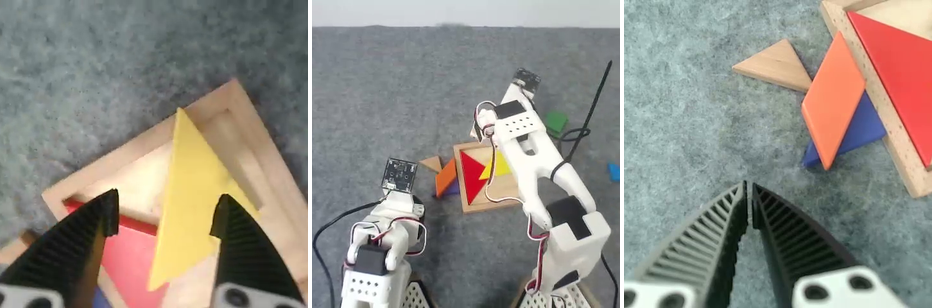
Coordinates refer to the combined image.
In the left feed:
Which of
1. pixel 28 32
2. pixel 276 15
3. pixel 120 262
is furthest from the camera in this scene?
pixel 120 262

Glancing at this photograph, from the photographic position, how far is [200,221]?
0.506 ft

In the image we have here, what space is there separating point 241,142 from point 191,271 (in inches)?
3.30

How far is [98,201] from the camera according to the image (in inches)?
4.56

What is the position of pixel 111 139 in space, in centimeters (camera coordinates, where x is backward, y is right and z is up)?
(-16.5, -2.4, 0.8)

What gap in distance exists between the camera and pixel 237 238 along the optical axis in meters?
0.100

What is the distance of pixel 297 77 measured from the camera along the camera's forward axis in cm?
14.1

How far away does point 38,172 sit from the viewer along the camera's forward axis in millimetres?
180

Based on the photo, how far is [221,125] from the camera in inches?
5.89

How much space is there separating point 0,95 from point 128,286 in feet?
0.465

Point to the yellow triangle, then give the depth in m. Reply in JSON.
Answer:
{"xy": [192, 193], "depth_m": 0.149}

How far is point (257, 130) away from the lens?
0.469 feet

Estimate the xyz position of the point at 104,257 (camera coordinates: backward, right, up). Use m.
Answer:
(-0.182, -0.031, -0.065)

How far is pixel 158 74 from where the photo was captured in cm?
15.1

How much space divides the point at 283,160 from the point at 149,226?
0.265 ft

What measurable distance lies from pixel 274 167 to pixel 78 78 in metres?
0.112

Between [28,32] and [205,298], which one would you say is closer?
[28,32]

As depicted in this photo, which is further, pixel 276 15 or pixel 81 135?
pixel 81 135
